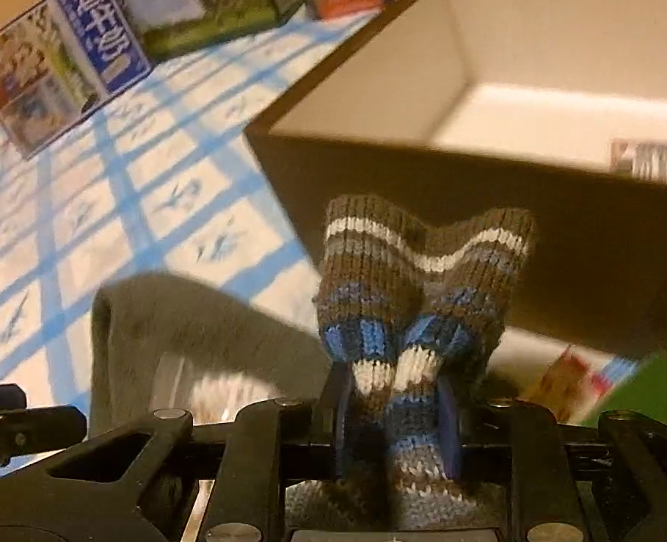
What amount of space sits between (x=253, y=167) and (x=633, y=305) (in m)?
0.380

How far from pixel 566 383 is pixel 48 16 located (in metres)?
0.916

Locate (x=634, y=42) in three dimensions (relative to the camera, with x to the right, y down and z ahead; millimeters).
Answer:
(225, -173, 344)

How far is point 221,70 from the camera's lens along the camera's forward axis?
0.756m

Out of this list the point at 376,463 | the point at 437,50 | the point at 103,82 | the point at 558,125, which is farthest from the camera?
the point at 103,82

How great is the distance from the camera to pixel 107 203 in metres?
0.581

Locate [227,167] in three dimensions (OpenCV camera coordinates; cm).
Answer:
(-10.7, -10.2, 53.4)

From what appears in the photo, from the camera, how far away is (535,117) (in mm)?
411

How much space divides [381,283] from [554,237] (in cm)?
12.8

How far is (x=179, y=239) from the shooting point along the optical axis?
18.56 inches

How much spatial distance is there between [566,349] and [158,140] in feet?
1.829

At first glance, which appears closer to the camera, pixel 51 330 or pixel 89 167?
pixel 51 330

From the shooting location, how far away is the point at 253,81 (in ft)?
2.198

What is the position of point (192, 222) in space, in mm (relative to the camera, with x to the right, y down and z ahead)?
(-128, -43, 484)

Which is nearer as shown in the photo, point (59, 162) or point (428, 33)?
point (428, 33)

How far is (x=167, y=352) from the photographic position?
283 mm

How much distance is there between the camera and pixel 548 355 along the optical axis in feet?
0.879

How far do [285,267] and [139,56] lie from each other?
0.683 m

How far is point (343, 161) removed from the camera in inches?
10.37

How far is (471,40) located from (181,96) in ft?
1.498

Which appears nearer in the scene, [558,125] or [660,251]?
[660,251]

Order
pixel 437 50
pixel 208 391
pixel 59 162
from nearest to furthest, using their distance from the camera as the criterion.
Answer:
pixel 208 391 < pixel 437 50 < pixel 59 162

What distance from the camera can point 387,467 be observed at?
10.3 cm
